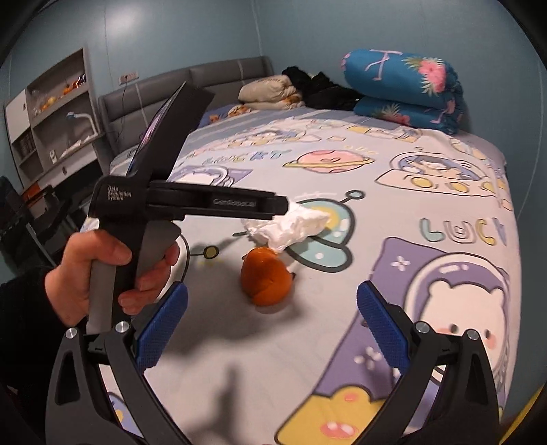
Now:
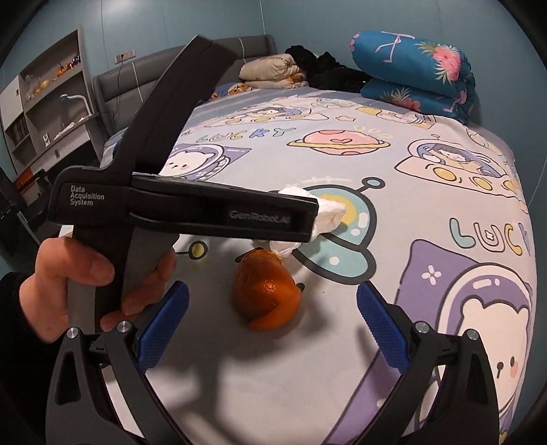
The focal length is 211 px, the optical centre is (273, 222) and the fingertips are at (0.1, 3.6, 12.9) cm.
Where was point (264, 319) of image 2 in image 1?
[261, 296]
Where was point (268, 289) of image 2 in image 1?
[266, 273]
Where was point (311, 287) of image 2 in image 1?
[301, 275]
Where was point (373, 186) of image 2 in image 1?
[355, 197]
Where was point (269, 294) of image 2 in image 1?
[267, 278]
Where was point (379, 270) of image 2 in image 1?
[355, 261]
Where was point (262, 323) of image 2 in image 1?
[260, 299]
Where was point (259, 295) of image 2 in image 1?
[259, 278]
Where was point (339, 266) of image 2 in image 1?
[323, 259]
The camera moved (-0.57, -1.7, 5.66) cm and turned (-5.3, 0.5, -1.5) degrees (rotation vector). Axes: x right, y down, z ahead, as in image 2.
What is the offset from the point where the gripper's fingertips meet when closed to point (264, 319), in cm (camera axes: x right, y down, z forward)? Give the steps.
Match in image 1: (261, 296)
Lens distortion: too large to triangulate
Depth ~ 12.9 cm
Right of the camera ~ -0.6 cm
Down from the camera ~ 6.4 cm
From the fingertips = (right, down, depth) - fingertips = (-0.6, 6.4, 12.9) - (0.1, 3.6, 12.9) = (-0.7, 2.8, 0.0) cm
If I closed now, would that point be between the fingertips? no
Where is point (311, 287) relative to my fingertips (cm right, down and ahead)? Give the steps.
Match in image 1: (301, 275)
Lens distortion: small
With the camera's turn undone = (301, 275) rotated by (5.3, -0.5, 1.5) degrees = (298, 255)
Disparity in y = 255 - 287 = -32 px
Pixels from centre = 255 - 222 = 33 px
Depth = (focal length * move down - pixels from centre * move ahead) / disparity = (211 * (-1.7) - 33 * 5.66) / (-32) = (-358.7 - 186.78) / (-32) = -545.48 / (-32) = 17.0 cm
Right of the camera ~ 3.3 cm
Down from the camera ~ 5.5 cm
From the fingertips = (right, down, depth) - fingertips = (3.3, 5.5, 17.0) - (0.1, 3.6, 12.9) = (3.2, 1.9, 4.1) cm
If I closed now, would that point be between the fingertips? no
